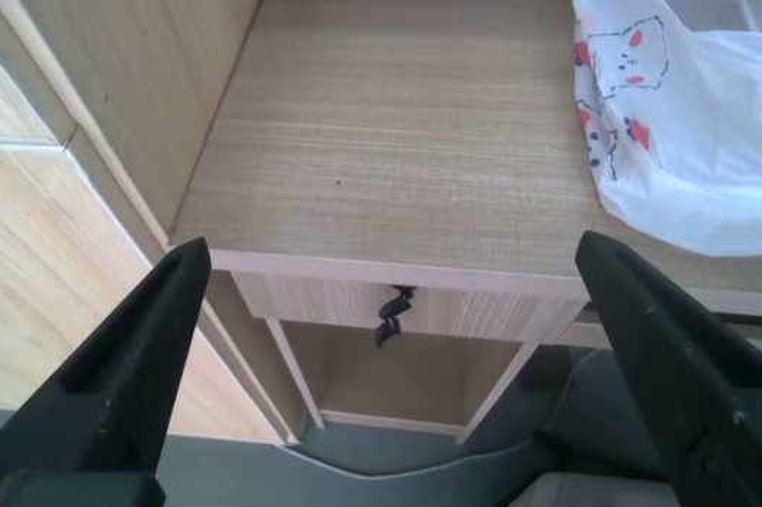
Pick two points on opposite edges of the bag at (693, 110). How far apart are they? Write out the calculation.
Actual span ≈ 13.4 cm
Edges: (693, 32), (693, 250)
Span in pixels = 250 - 32 = 218 px
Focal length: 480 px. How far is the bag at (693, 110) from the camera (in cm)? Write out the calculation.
Distance = focal length × actual span / span in pixels = 480 × 13.4 / 218 = 29.5 cm
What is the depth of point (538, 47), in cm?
44.3
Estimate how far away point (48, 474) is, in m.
0.07
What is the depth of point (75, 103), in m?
0.24
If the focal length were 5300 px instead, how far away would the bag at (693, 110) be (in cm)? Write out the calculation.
Distance = focal length × actual span / span in pixels = 5300 × 13.4 / 218 = 325.8 cm
